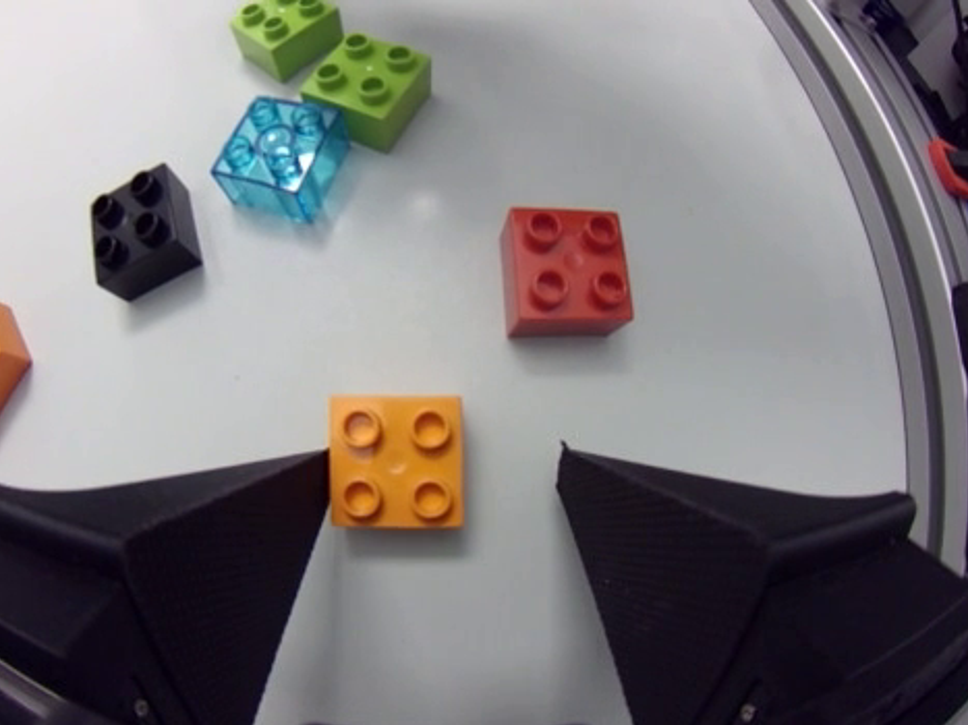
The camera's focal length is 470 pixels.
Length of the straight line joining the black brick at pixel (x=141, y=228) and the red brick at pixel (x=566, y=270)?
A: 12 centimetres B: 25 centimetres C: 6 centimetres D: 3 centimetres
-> A
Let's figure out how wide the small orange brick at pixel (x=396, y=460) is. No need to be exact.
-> 3 centimetres
